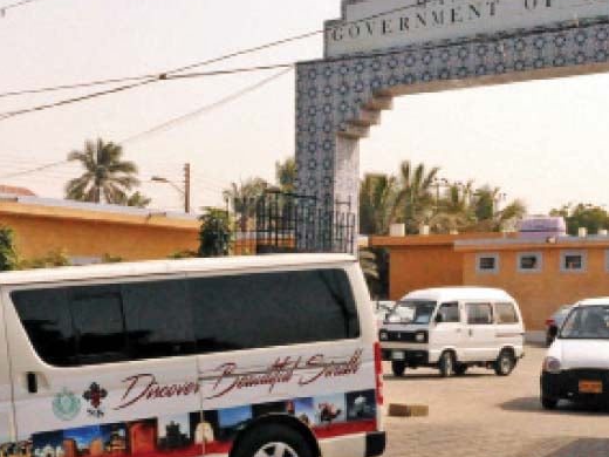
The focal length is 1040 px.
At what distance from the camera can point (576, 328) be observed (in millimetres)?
17976

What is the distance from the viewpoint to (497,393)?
20.7m

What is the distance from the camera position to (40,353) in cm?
828

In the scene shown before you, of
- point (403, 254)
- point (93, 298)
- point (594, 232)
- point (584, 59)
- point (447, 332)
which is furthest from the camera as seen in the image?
point (594, 232)

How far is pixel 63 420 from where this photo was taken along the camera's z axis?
27.1 ft

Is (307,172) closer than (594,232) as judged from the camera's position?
Yes

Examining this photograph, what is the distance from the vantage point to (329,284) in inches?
379

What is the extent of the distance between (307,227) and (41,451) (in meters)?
7.12

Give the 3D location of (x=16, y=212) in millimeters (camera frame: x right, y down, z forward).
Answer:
(-8418, -469, 30117)

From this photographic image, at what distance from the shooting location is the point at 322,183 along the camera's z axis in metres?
14.9

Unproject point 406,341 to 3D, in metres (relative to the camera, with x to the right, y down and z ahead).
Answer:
(2.36, 2.62, 24.22)

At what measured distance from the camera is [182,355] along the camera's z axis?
29.1ft

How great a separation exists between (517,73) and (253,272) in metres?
5.79

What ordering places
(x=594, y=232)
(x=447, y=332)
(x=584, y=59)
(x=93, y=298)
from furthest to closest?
1. (x=594, y=232)
2. (x=447, y=332)
3. (x=584, y=59)
4. (x=93, y=298)

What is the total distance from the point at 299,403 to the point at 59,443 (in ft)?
7.26

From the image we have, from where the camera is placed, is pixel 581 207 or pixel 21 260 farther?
pixel 581 207

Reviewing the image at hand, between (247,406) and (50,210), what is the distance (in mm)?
23112

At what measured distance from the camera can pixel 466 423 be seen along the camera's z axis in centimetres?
1503

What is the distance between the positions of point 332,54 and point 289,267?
6169 millimetres

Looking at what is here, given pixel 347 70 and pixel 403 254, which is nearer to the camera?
pixel 347 70

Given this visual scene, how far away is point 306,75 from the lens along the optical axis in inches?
594

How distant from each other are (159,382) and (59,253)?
20.0 meters

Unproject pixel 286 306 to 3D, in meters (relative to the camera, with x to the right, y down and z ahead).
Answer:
(-0.16, 0.70, 9.42)
